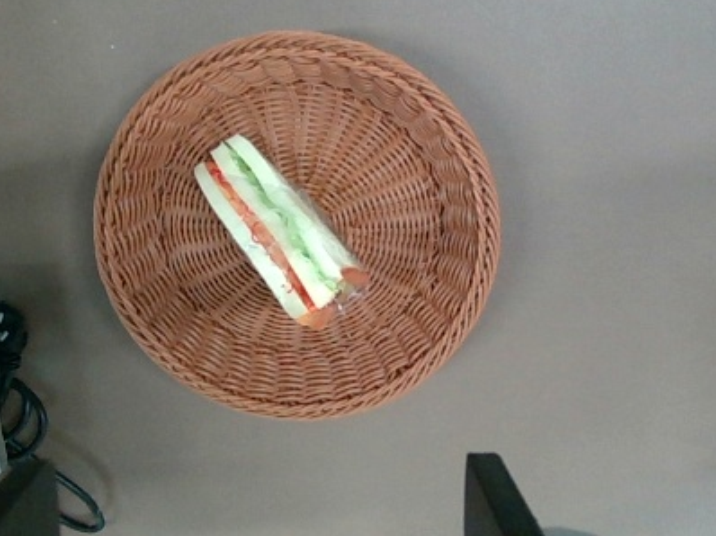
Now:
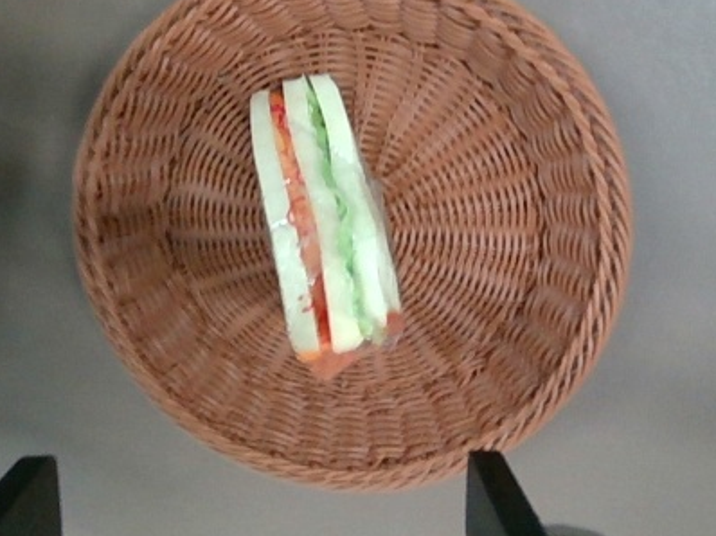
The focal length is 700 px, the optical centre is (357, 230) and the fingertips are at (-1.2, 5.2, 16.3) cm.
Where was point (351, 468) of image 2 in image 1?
[378, 386]
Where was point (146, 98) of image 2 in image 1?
[125, 203]
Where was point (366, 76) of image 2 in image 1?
[263, 122]
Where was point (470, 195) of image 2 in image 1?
[369, 168]
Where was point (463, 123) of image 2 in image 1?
[342, 123]
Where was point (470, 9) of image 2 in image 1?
[307, 54]
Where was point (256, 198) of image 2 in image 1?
[228, 236]
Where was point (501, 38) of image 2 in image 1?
[335, 63]
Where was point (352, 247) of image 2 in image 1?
[301, 240]
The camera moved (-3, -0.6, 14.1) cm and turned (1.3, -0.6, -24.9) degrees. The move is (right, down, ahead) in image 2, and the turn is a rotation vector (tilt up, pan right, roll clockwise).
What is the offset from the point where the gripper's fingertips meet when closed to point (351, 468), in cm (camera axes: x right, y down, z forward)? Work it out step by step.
Match in image 1: (378, 386)
Lens distortion: small
Corrected for the turn = (378, 386) rotated by (-1.3, 0.6, 24.9) degrees = (314, 398)
Disparity in y = 398 - 468 = -70 px
Pixels from centre = 398 - 230 = 168 px
Depth = (focal length * move down - pixels from centre * move ahead) / disparity = (700 * (-0.6) - 168 * 14.1) / (-70) = (-420 - 2368.8) / (-70) = -2788.8 / (-70) = 39.8 cm
Right of the camera = (x - centre x) * depth / focal length = (351 - 357) * 39.8 / 700 = -0.3 cm
Down from the camera = (y - centre y) * depth / focal length = (468 - 230) * 39.8 / 700 = 13.5 cm
From the fingertips = (right, down, depth) - fingertips = (-0.3, 13.5, 39.8) - (-1.2, 5.2, 16.3) = (0.9, 8.3, 23.5) cm
Between the fingers? no
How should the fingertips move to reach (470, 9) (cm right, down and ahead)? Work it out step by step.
Match in image 1: (307, 54)
Lens distortion: small
Corrected for the turn = (307, 54) rotated by (-1.3, 0.6, 24.9) degrees = (389, 67)
Disparity in x = 389 - 470 = -81 px
Pixels from centre = 389 - 357 = 32 px
Depth = (focal length * move right - pixels from centre * move ahead) / disparity = (700 * (-3) - 32 * 14.1) / (-81) = (-2100 - 451.2) / (-81) = -2551.2 / (-81) = 31.5 cm
Right of the camera = (x - centre x) * depth / focal length = (470 - 357) * 31.5 / 700 = 5.1 cm
Down from the camera = (y - centre y) * depth / focal length = (9 - 230) * 31.5 / 700 = -9.9 cm
From the fingertips = (right, down, depth) - fingertips = (5.1, -9.9, 31.5) - (-1.2, 5.2, 16.3) = (6.3, -15.1, 15.2) cm
Between the fingers? no
